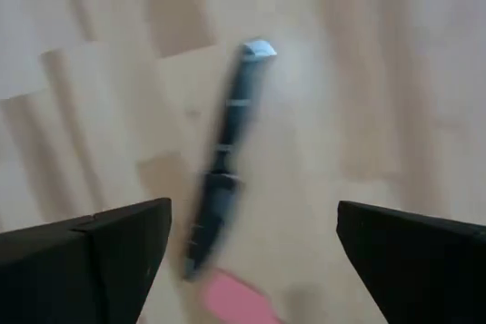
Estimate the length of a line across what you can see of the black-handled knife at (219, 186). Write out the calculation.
Real size ≈ 20.7 cm
Endpoints: (195, 277), (260, 40)
Apparent size = √((260 − 195)² + (277 − 40)²) = 246 px
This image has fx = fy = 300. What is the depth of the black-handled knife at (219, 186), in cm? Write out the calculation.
Distance from the camera = focal length × real size / apparent size = 300 × 20.7 / 246 = 25.2 cm
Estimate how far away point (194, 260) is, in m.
0.249
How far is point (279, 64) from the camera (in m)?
0.240
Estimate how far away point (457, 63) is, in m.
0.253
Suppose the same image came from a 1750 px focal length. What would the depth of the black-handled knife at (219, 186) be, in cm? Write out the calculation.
Distance from the camera = focal length × real size / apparent size = 1750 × 20.7 / 246 = 147.3 cm
